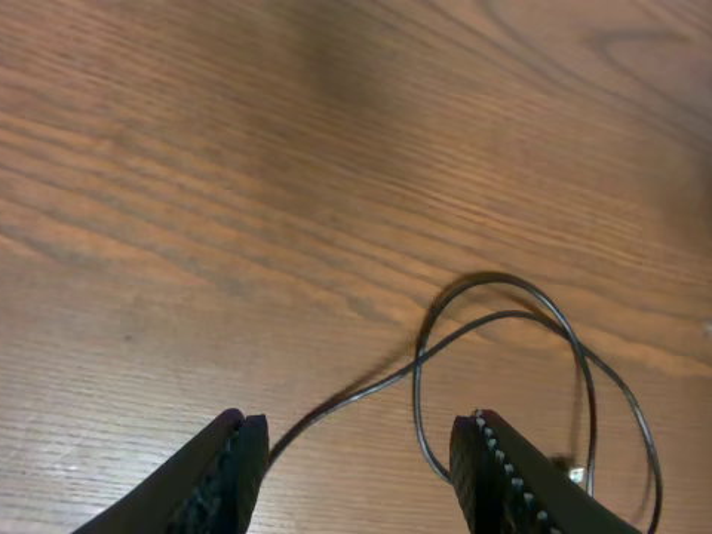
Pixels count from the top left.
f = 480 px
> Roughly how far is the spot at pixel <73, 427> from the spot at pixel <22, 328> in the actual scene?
0.057 meters.
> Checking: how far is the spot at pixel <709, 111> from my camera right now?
0.407 meters.
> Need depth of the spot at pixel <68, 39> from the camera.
0.258 meters.
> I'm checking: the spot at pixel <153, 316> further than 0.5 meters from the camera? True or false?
False.
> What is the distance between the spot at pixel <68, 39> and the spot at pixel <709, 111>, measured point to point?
0.482 meters.
